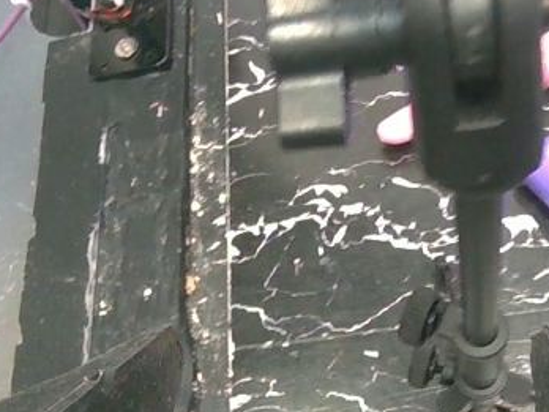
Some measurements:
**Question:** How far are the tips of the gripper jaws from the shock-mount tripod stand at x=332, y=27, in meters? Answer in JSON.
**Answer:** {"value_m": 0.087}

